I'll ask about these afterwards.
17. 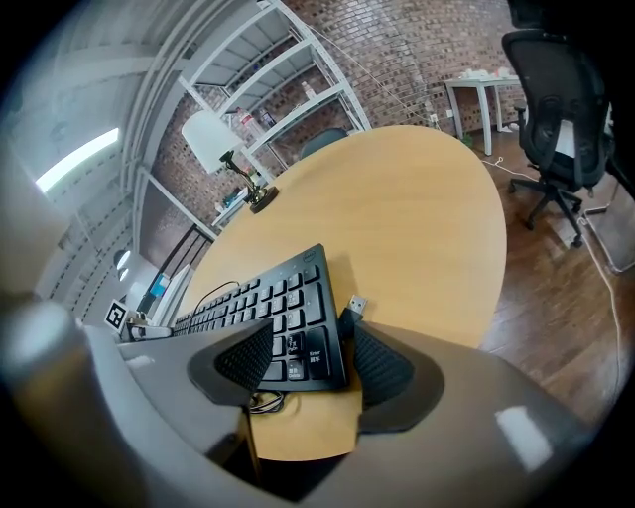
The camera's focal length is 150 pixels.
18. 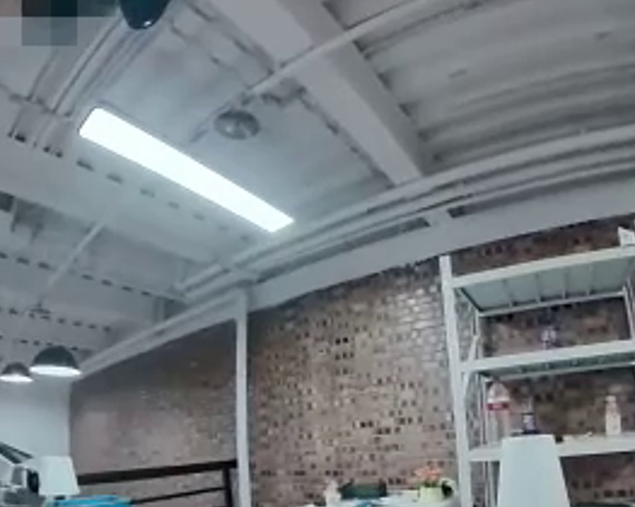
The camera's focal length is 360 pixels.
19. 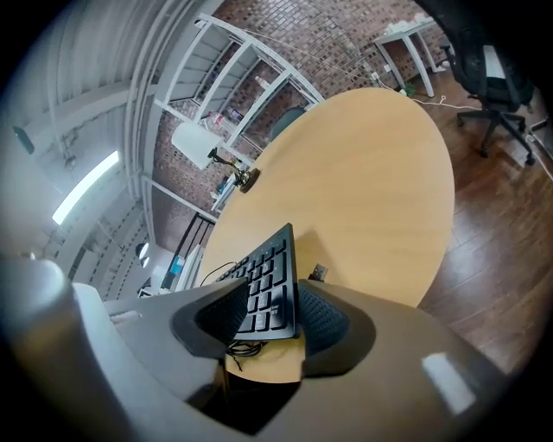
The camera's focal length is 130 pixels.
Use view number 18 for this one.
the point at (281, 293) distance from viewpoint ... 344.2 cm
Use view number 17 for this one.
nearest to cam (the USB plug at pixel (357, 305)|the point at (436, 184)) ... The USB plug at pixel (357, 305)
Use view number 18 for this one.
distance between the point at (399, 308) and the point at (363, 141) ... 120.1 cm
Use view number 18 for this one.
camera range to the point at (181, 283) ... 354.7 cm
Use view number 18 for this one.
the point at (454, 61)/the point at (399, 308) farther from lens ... The point at (399, 308)
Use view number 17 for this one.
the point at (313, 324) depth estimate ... 10.0 cm
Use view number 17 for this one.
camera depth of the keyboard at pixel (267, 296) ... 13.0 cm
